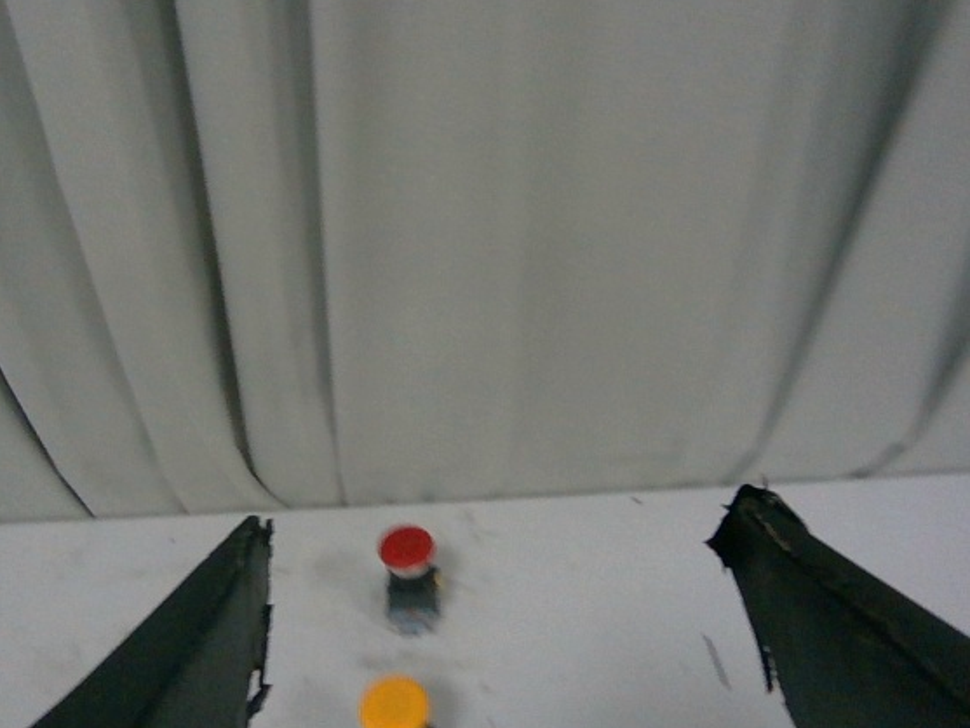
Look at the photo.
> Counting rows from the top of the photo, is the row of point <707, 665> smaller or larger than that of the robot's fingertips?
Larger.
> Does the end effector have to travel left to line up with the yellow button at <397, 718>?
Yes.
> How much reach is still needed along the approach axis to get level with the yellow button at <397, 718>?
15 centimeters.
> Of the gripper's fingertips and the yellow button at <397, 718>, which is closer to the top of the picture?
The gripper's fingertips.
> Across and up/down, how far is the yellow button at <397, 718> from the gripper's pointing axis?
Left 2 centimeters, down 28 centimeters.
